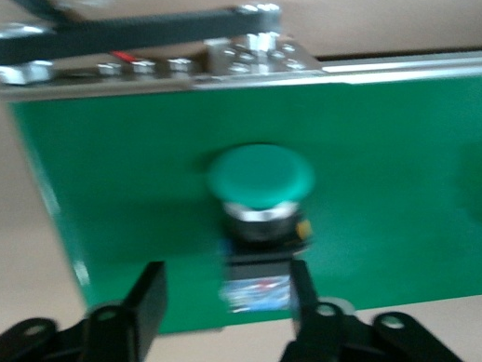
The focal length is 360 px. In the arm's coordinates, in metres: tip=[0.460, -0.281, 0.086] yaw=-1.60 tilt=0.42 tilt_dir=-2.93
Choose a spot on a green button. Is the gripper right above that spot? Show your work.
Green button: at (260, 194)
Where the gripper would land: (227, 267)
Gap right in the image ≈ 0.016 m
Gap up in the image ≈ 0.039 m
Image right, in the arm's axes = (cos(yaw), sin(yaw)) = (cos(-1.60), sin(-1.60)) = (-0.029, -1.000)
Image up, in the arm's axes = (-sin(yaw), cos(yaw)) = (1.000, -0.029)
Move = gap right × image right + gap up × image up = 0.016 × (-0.029, -1.000) + 0.039 × (1.000, -0.029) = (0.039, -0.017) m
New position = tip + move = (0.460, -0.281) + (0.039, -0.017) = (0.499, -0.298) m
Length of the move = √(0.039² + (-0.017)²) = 0.043 m
Lined up (within 0.02 m)? 0.043 ≥ 0.02, so no
